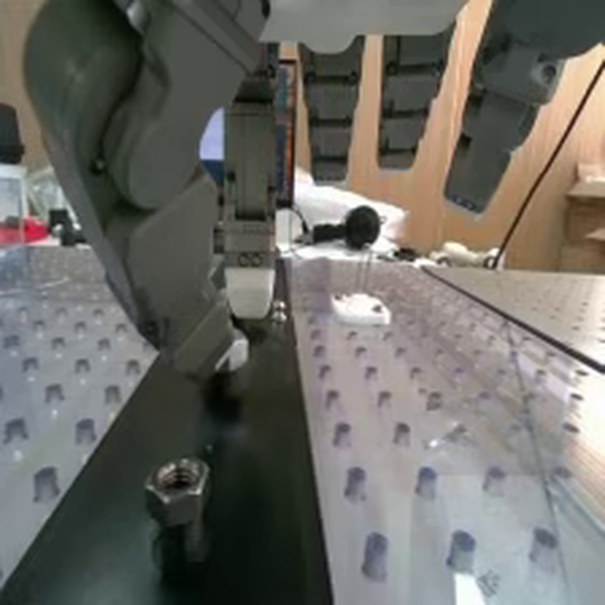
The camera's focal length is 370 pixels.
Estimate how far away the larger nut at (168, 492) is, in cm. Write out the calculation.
Real size ≈ 1.3 cm
Edge pixels: (147, 492), (206, 492)
Size in the image = 206 - 147 = 59 px
Distance from the camera = focal length * real size / size in the image = 370 * 1.3 / 59 = 8.2 cm
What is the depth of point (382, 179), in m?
2.582
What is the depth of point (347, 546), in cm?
10.0
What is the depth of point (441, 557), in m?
0.098
